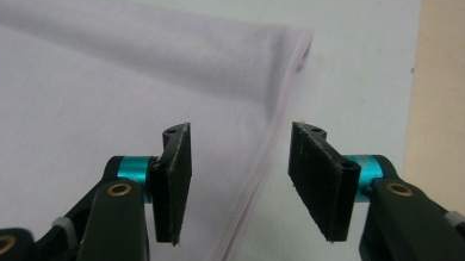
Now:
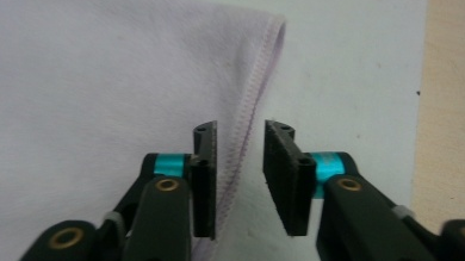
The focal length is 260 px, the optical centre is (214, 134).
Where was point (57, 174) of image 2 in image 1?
[137, 131]
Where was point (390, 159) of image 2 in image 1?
[388, 118]
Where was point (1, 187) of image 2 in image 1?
[99, 140]
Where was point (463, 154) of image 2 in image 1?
[454, 120]
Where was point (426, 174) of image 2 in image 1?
[422, 135]
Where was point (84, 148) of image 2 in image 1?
[154, 114]
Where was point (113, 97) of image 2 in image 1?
[174, 79]
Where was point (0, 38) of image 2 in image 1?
[88, 44]
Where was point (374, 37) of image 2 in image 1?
[375, 32]
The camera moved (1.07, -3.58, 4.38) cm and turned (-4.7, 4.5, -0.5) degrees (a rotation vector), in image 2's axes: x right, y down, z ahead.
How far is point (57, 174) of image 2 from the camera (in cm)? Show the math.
Match in image 1: (137, 131)
Lens distortion: small
Without the rotation = (137, 131) rotated by (4.7, -4.5, 0.5) degrees = (114, 108)
Parallax in y = 108 - 174 = -66 px
Pixels from centre = 108 - 134 = -26 px
Depth = (focal length · move down - pixels from centre · move ahead) / parallax = (260 · (-3.58) - (-26) · 4.38) / (-66) = (-930.8 - (-113.88)) / (-66) = -816.92 / (-66) = 12.4 cm
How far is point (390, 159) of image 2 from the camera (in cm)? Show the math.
Match in image 1: (388, 118)
Lens distortion: small
Without the rotation = (388, 118) rotated by (4.7, -4.5, 0.5) degrees = (361, 99)
Parallax in y = 99 - 159 = -60 px
Pixels from centre = 99 - 134 = -35 px
Depth = (focal length · move down - pixels from centre · move ahead) / parallax = (260 · (-3.58) - (-35) · 4.38) / (-60) = (-930.8 - (-153.3)) / (-60) = -777.5 / (-60) = 13.0 cm
